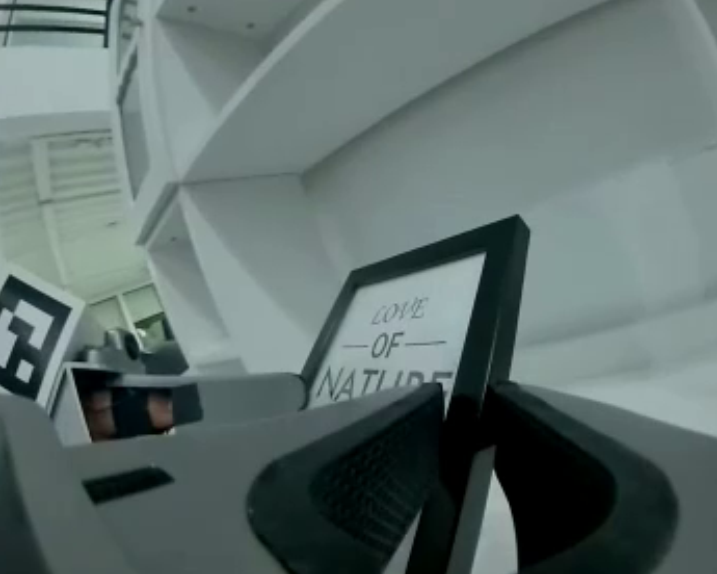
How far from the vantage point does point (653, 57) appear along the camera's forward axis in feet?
0.653

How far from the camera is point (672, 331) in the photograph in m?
0.281

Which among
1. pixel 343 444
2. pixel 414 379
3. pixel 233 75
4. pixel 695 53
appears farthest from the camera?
pixel 233 75

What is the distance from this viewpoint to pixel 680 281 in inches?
10.51

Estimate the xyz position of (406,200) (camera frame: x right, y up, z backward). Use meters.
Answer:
(0.075, 0.142, -0.512)

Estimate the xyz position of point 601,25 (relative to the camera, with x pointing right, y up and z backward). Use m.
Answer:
(0.279, 0.327, -0.226)

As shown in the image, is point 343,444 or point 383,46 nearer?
point 343,444

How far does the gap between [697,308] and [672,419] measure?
0.156 metres

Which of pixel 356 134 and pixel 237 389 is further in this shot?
pixel 356 134

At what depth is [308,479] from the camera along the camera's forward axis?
0.065 meters

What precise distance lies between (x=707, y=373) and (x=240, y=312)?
0.629m

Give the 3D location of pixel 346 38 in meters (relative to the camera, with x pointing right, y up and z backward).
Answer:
(-0.027, 0.220, -0.242)

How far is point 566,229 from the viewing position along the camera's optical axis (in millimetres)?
357

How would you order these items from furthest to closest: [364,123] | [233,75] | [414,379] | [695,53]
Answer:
[233,75] > [364,123] > [695,53] > [414,379]

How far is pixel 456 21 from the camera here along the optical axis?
0.240 metres

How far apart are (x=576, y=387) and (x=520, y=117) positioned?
40.0cm

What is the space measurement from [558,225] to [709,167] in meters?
0.221

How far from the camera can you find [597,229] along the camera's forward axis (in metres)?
0.328

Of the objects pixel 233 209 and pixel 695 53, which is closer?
pixel 695 53

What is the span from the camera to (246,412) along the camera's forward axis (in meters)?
0.172

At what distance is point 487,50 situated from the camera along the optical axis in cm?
31.2

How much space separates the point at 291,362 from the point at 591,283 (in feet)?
1.516

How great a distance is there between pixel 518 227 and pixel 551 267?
12.94 inches
